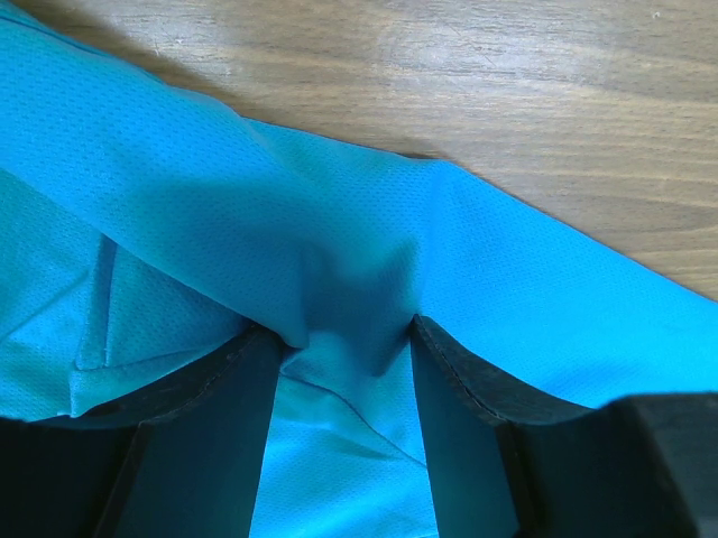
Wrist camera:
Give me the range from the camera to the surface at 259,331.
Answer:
About 126 millimeters.
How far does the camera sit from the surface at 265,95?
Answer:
About 120 millimeters.
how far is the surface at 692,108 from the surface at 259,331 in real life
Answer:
About 154 millimeters.
